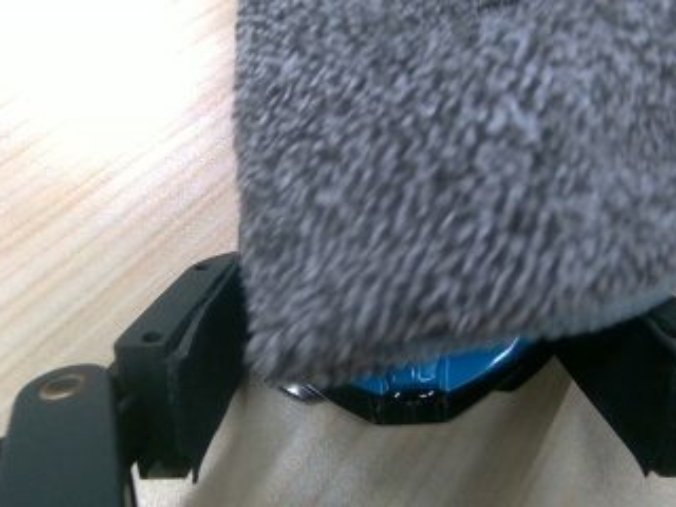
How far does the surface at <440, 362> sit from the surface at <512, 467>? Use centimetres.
3.5 centimetres.
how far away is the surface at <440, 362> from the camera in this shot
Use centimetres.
7.6 centimetres.
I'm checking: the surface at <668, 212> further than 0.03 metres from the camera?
Yes.
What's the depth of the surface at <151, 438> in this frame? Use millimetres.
67 millimetres.
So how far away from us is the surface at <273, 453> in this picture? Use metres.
0.095 metres.
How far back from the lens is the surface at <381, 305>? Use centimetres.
6.2 centimetres.
